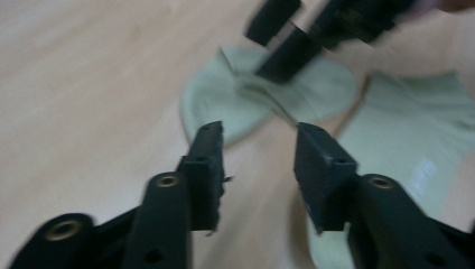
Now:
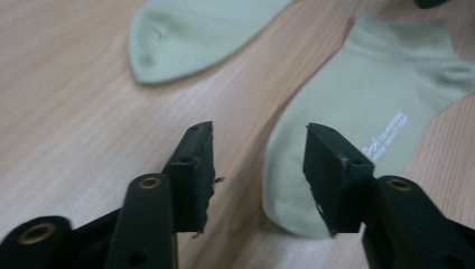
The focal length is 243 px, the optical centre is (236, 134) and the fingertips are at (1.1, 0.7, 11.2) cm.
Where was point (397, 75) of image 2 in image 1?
[417, 124]
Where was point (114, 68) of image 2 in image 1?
[170, 131]
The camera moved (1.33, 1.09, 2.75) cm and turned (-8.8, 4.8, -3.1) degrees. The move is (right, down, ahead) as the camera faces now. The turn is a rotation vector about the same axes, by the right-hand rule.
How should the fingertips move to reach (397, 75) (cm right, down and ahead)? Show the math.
Match in image 1: (417, 124)
Lens distortion: small
With the camera's turn undone = (417, 124) rotated by (8.8, -4.8, 3.1) degrees = (391, 97)
Parallax in y = 97 - 75 = 22 px
Pixels from centre = 97 - 134 = -37 px
Depth = (focal length * move down - pixels from centre * move ahead) / parallax = (243 * 1.09 - (-37) * 2.75) / 22 = (264.87 - (-101.75)) / 22 = 366.62 / 22 = 16.7 cm
Right of the camera = (x - centre x) * depth / focal length = (397 - 236) * 16.7 / 243 = 11.1 cm
Down from the camera = (y - centre y) * depth / focal length = (75 - 134) * 16.7 / 243 = -4.1 cm
From the fingertips = (right, down, depth) - fingertips = (11.1, -4.1, 16.7) - (1.1, 0.7, 11.2) = (10.0, -4.8, 5.5) cm
Between the fingers? no
